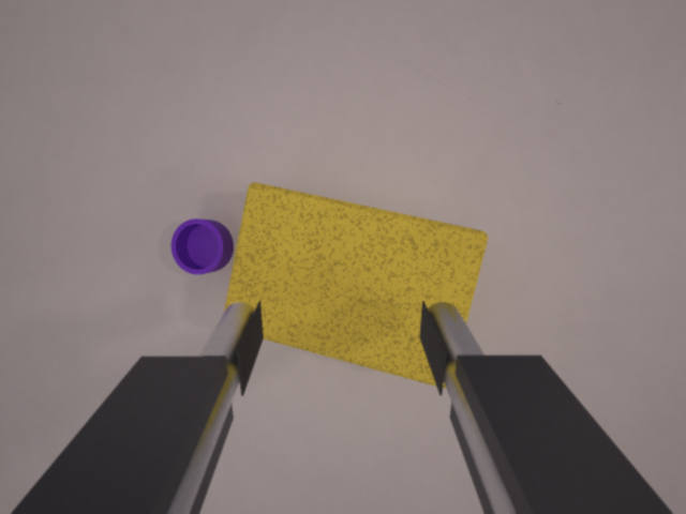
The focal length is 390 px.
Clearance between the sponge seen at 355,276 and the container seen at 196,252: 1.6 centimeters
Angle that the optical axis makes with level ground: 80°
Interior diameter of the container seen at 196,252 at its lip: 2.5 centimeters
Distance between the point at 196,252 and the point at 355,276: 10.3 centimeters
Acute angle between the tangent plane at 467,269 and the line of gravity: 90°
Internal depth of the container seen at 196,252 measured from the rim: 1.1 centimeters
